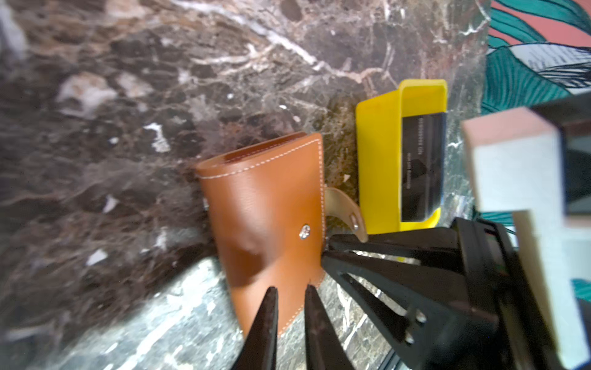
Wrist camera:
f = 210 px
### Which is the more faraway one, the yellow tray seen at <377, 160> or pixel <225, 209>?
yellow tray seen at <377, 160>

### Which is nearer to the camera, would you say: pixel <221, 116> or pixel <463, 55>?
pixel <221, 116>

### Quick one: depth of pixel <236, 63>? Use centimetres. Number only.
10.8

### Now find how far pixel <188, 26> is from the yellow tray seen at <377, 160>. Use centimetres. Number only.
14.3

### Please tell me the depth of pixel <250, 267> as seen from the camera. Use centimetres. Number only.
10.2

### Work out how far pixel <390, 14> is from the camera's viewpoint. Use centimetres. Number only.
19.1

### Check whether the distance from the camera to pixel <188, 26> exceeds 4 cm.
Yes

